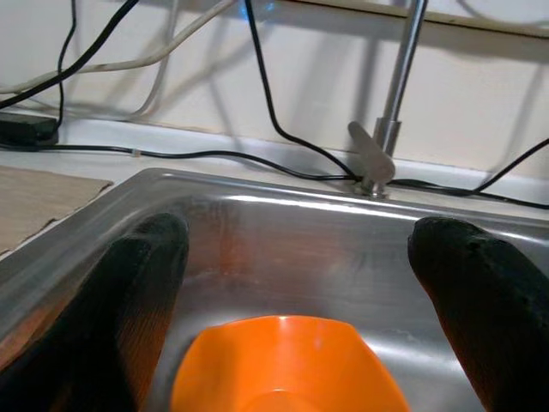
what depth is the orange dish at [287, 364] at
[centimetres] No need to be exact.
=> ~34 centimeters
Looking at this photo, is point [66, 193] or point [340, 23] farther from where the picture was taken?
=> point [340, 23]
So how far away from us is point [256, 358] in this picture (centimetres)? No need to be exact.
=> ~33 centimeters
